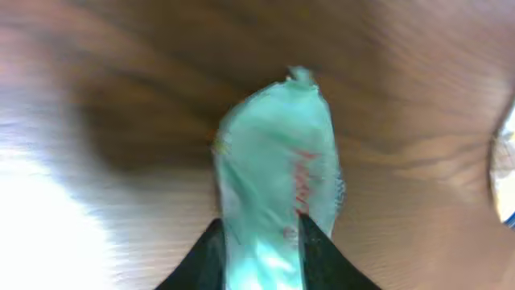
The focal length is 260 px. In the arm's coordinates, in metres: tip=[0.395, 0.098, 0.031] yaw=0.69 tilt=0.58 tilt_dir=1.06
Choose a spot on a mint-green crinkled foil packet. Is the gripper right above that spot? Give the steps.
Mint-green crinkled foil packet: at (273, 161)
Where the gripper would land: (222, 207)
Gap right in the picture ~ 0.025 m
Gap up in the picture ~ 0.019 m
Picture right, in the arm's axes = (cos(yaw), sin(yaw)) = (cos(0.69), sin(0.69)) = (0.771, 0.637)
Picture up, in the arm's axes = (-sin(yaw), cos(yaw)) = (-0.637, 0.771)
Move = gap right * picture right + gap up * picture up = 0.025 * (0.771, 0.637) + 0.019 * (-0.637, 0.771) = (0.007, 0.031) m
Goal = tip + move = (0.395, 0.098) + (0.007, 0.031) = (0.402, 0.129) m
Length of the move = sqrt(0.007**2 + 0.031**2) = 0.032 m
Lined up (within 0.02 m)? 0.032 >= 0.02, so no
